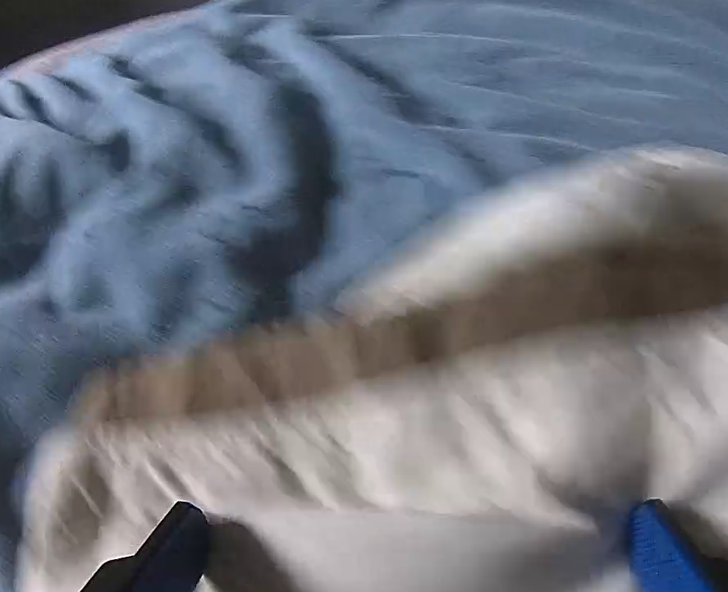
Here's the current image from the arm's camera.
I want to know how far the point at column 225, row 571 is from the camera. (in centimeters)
I'd say 10.0 cm.

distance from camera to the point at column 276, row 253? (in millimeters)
The depth is 246 mm.

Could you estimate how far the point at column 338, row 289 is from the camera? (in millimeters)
Around 230 mm.

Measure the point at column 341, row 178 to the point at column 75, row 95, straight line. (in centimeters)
They're about 30.9 cm apart.

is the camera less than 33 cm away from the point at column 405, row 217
yes

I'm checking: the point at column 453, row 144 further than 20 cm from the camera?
yes

